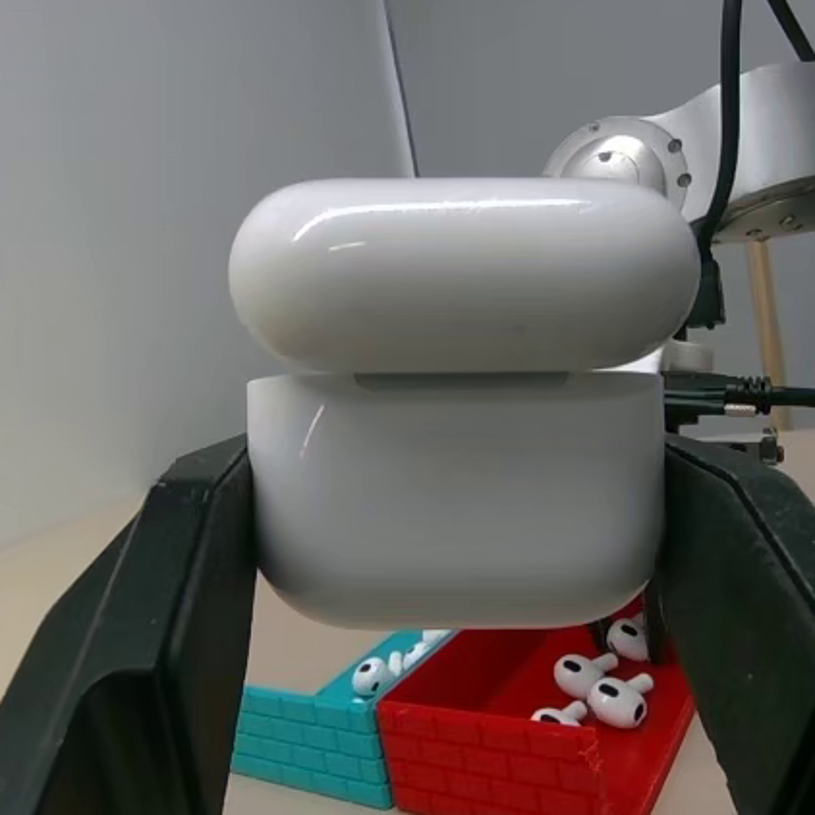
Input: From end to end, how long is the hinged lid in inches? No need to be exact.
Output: 2 inches
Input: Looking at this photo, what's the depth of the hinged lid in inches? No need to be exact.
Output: 3 inches
